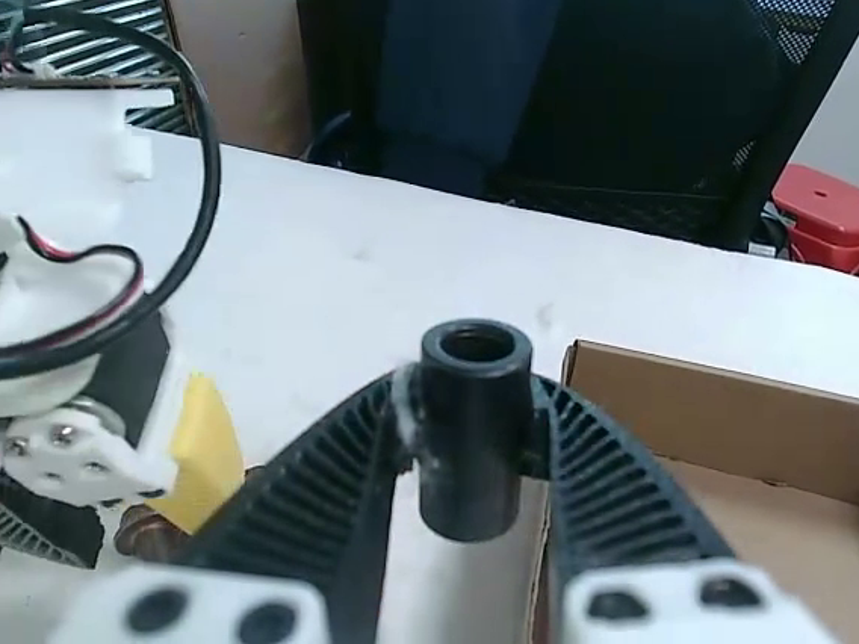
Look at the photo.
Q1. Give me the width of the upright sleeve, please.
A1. about 2.3 cm

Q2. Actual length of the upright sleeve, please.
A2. about 4.0 cm

